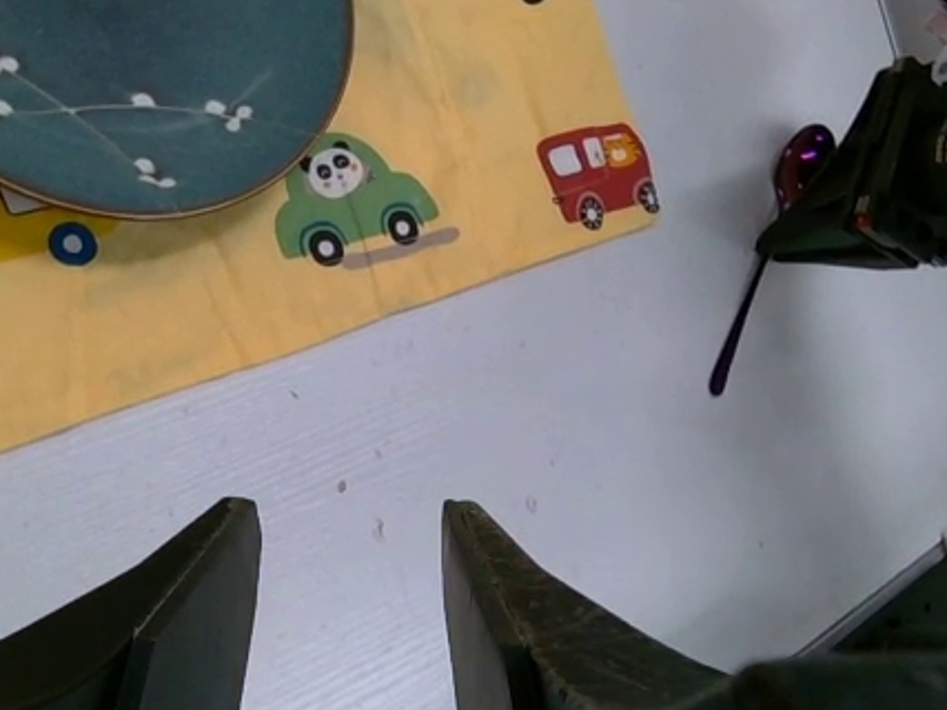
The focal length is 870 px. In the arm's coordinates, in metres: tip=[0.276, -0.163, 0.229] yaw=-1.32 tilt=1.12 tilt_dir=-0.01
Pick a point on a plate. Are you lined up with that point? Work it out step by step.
Plate: pixel (129, 43)
Spot straight below the gripper: (99, 543)
Offset right in the picture ≈ 0.000 m
Offset up in the picture ≈ 0.204 m
Picture right, in the arm's axes = (cos(yaw), sin(yaw)) = (cos(-1.32), sin(-1.32)) = (0.248, -0.969)
Picture up, in the arm's axes = (-sin(yaw), cos(yaw)) = (0.969, 0.248)
Move = offset right × picture right + offset up × picture up = 0.000 × (0.248, -0.969) + 0.204 × (0.969, 0.248) = (0.198, 0.051) m
New position = tip + move = (0.276, -0.163) + (0.198, 0.051) = (0.474, -0.112) m
Distance to move = √(0.198² + 0.051²) = 0.204 m
Lined up (within 0.02 m)? 0.204 ≥ 0.02, so no
